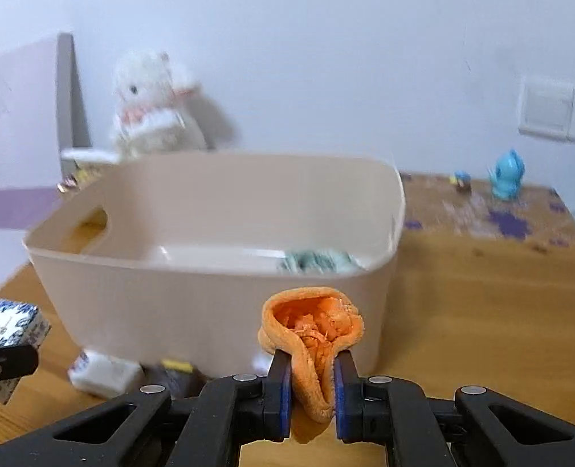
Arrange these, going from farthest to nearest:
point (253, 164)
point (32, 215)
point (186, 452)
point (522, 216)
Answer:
point (32, 215)
point (522, 216)
point (253, 164)
point (186, 452)

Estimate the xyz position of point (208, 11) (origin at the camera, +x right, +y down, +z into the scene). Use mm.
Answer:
(-131, -356, 610)

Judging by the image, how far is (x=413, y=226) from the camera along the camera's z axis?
50.7cm

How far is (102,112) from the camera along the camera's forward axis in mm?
741

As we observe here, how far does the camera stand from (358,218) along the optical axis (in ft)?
1.362

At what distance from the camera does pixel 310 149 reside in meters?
0.687

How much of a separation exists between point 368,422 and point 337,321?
0.053 m

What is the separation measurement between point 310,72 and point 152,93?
24.2cm

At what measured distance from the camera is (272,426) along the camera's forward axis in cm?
9.0

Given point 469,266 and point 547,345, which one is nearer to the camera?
point 547,345

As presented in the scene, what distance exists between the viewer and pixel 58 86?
2.203 feet

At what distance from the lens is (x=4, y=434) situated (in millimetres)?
263

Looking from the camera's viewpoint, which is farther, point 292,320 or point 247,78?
point 247,78

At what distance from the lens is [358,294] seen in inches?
9.39

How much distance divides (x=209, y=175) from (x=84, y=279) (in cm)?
19.7

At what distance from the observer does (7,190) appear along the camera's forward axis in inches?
29.93

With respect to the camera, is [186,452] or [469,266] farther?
[469,266]

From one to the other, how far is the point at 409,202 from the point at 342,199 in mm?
191

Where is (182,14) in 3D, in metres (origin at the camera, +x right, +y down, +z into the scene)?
(-0.177, -0.361, 0.620)

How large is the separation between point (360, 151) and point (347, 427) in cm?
61.4

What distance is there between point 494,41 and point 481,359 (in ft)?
1.538

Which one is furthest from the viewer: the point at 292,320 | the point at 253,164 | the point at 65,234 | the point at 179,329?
the point at 253,164

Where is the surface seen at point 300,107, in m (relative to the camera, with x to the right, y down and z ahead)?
(0.018, -0.200, 0.658)
